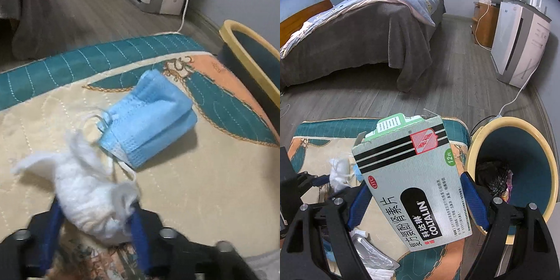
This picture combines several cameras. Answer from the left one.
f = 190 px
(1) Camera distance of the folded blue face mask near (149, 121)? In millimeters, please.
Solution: ~140 mm
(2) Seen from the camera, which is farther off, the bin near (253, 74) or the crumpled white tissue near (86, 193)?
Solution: The bin
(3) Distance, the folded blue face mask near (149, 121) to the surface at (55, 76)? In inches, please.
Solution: ~4 in
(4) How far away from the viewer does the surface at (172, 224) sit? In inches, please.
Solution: ~5 in
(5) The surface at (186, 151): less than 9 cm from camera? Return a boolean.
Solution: False
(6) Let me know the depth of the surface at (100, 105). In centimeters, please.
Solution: ~16 cm
